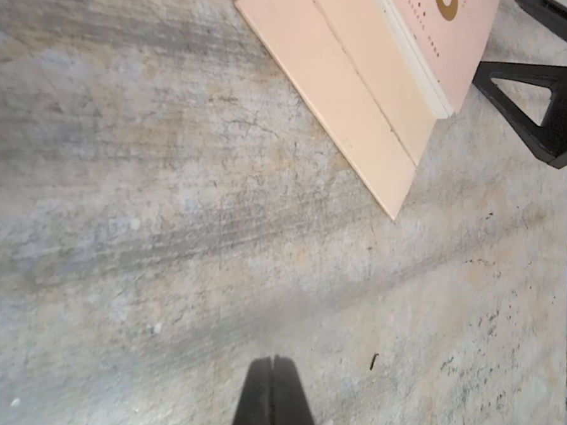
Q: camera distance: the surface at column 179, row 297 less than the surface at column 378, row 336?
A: Yes.
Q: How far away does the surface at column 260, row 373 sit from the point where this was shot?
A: 9 centimeters.
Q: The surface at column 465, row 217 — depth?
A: 33 centimeters.
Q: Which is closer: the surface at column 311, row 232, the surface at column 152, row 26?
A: The surface at column 152, row 26.
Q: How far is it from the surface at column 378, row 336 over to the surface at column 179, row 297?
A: 14 centimeters.
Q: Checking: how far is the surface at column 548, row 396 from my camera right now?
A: 50 centimeters.
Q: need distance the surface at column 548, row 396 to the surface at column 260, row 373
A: 53 centimeters.
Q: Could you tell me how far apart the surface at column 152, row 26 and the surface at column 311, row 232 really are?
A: 12 centimeters.
